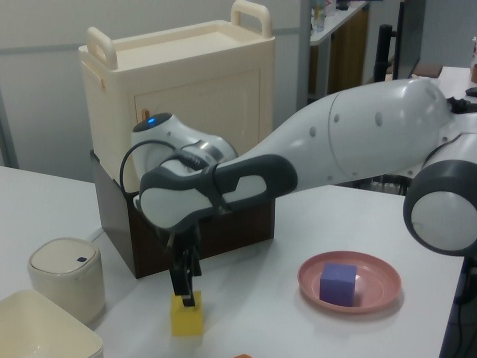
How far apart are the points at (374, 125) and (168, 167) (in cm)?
30.0
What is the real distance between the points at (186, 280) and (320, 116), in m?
0.411
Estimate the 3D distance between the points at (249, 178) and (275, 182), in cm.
3.4
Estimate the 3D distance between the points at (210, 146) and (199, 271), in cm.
32.9
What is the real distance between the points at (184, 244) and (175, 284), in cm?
7.1
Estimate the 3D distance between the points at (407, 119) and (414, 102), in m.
0.020
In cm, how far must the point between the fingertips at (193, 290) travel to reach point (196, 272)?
4.5
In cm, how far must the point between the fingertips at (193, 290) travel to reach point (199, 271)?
4.6
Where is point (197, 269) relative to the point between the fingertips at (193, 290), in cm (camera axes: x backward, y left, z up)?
-2.6, -0.9, 3.8
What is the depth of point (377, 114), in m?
0.675
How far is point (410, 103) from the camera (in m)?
0.656
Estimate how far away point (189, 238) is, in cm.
104.6
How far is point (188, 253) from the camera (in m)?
1.082
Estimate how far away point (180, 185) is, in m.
0.836
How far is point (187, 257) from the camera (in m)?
1.073
